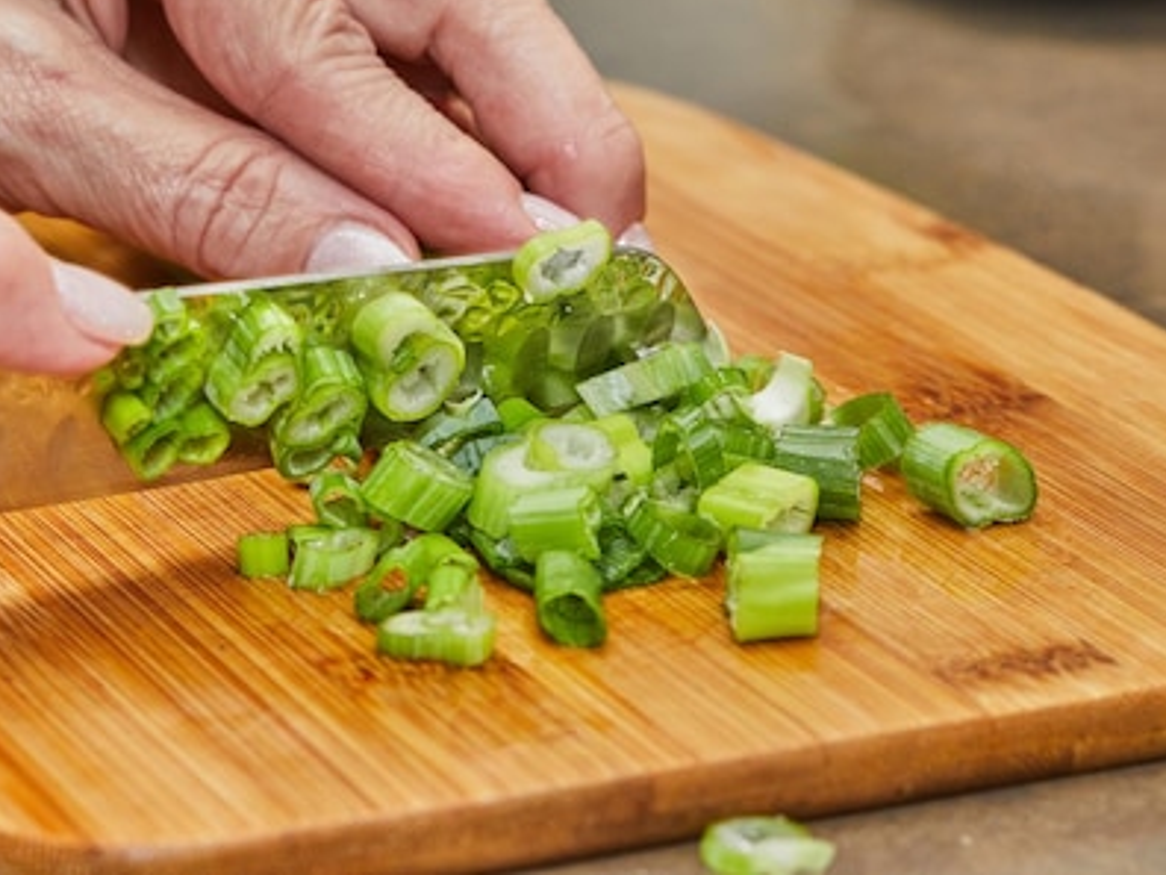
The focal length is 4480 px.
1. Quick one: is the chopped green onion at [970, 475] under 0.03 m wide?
Yes
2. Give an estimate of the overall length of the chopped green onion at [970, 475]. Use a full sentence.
Based on the photo, the length of the chopped green onion at [970, 475] is estimated at 0.021 m.
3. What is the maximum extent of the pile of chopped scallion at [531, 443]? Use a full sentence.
Lengthwise, the pile of chopped scallion at [531, 443] comes in at around 0.141 m.
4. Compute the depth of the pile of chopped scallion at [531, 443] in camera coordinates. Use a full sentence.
Measured from the camera, the pile of chopped scallion at [531, 443] is 0.667 m away.
